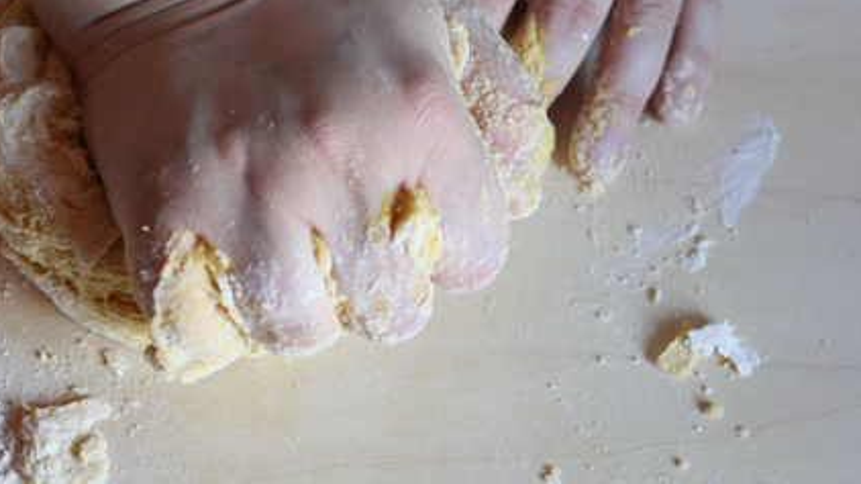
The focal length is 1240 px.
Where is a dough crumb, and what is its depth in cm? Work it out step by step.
Position in the image: (706, 348)
Edges: (657, 358), (757, 352)
Size in pixels = √((757 − 657)² + (358 − 352)²) = 100 px
True size ≈ 2.9 cm
Depth = focal length × true size / size in pixels = 1240 × 2.9 / 100 = 36.0 cm
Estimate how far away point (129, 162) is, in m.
0.316
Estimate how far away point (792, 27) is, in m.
0.446
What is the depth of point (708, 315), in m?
0.368
